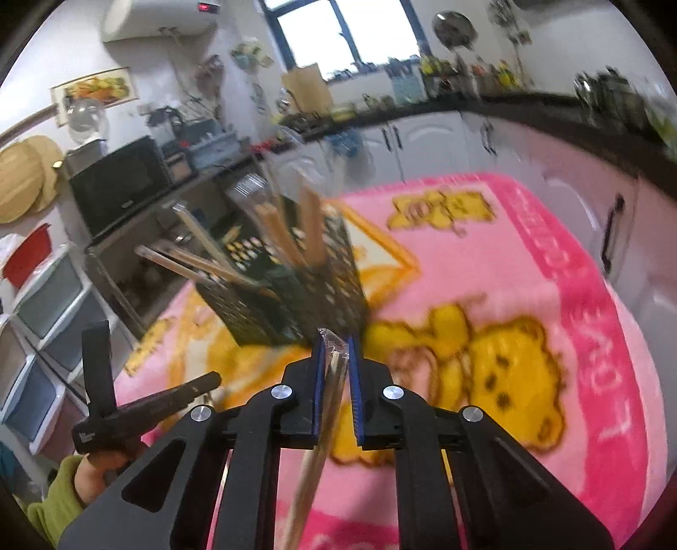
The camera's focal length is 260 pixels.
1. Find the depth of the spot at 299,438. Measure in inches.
2.5 inches.
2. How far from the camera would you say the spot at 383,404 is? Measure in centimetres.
7.3 centimetres.
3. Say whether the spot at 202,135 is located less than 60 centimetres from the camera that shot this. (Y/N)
N.
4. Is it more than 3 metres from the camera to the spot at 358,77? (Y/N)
N.
